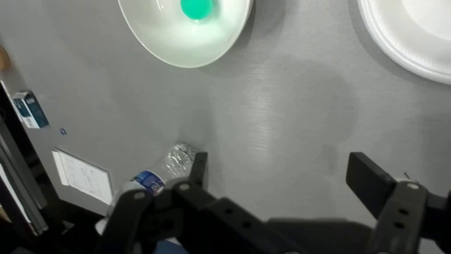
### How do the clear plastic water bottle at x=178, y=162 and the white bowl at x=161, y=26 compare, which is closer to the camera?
The white bowl.

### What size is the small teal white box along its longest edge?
About 10.3 centimetres.

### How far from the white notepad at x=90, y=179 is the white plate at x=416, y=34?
About 77.3 centimetres.

